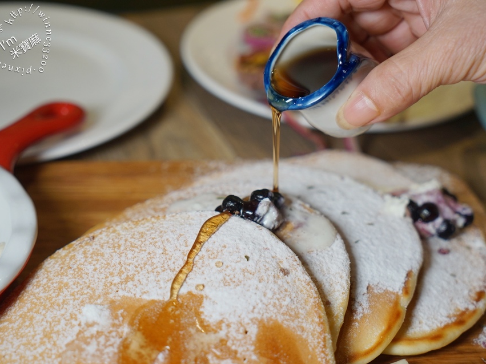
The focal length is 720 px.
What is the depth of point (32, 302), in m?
0.298
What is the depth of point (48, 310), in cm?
29.2
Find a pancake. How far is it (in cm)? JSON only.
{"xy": [364, 245], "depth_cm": 33.1}
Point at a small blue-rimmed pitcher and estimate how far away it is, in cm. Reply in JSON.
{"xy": [334, 88], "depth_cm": 29.7}
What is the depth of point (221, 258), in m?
0.292
